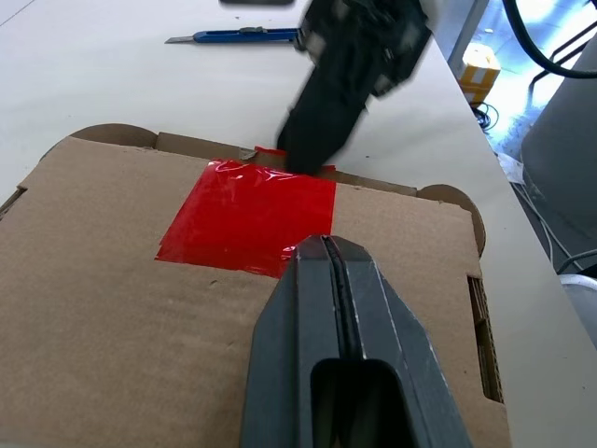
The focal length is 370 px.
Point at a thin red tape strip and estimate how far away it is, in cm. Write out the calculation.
Position in the image: (243, 218)
Endpoints: (181, 208), (330, 230)
Size in the image = √((330 − 181)² + (230 − 208)²) = 151 px
Actual size ≈ 4.7 cm
Depth = focal length × actual size / size in the image = 370 × 4.7 / 151 = 11.5 cm
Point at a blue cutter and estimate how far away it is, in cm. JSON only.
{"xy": [254, 33], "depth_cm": 32.7}
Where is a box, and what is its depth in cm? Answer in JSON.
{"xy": [127, 343], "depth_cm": 8.4}
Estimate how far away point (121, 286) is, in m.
0.095
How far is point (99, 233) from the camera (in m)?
0.106
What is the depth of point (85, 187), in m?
0.119
